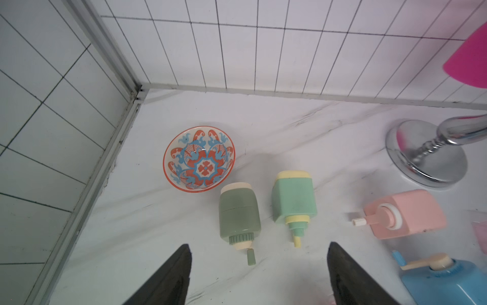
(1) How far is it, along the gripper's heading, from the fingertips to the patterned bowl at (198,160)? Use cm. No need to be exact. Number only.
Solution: 23
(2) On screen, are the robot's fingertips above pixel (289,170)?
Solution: no
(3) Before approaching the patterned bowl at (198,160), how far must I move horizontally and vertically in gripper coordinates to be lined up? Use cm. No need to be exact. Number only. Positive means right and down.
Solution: -10, 7
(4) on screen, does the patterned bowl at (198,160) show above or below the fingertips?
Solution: above
